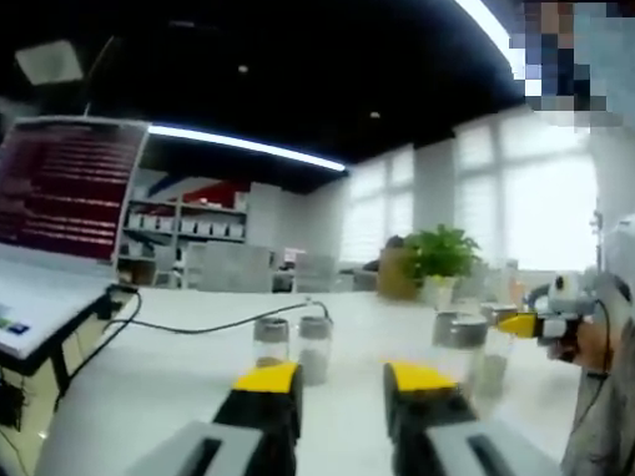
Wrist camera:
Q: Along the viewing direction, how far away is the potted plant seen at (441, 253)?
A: 1.05 meters
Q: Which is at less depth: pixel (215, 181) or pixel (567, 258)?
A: Pixel (567, 258)
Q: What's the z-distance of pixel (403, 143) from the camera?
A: 3.63 meters
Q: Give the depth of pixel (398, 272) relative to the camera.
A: 1.22 meters
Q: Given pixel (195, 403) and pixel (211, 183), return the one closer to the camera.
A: Pixel (195, 403)
